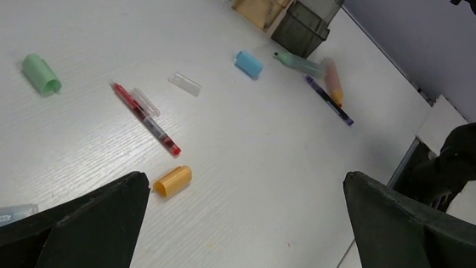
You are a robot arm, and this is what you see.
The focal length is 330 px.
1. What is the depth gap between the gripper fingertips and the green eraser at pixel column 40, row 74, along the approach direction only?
194 millimeters
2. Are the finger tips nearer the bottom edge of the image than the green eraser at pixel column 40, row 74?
yes
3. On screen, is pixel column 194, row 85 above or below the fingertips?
above
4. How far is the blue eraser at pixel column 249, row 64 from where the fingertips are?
381 millimeters
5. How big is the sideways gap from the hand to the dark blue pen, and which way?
right 127 millimeters
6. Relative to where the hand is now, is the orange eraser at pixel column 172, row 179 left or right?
left
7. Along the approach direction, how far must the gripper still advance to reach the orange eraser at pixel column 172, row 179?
116 millimeters
